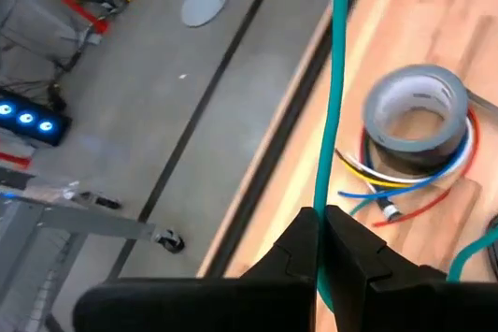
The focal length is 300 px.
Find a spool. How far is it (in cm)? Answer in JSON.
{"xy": [422, 87], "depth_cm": 34.0}
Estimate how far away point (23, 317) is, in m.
1.115
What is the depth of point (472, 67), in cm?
38.5
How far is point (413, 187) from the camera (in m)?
0.348
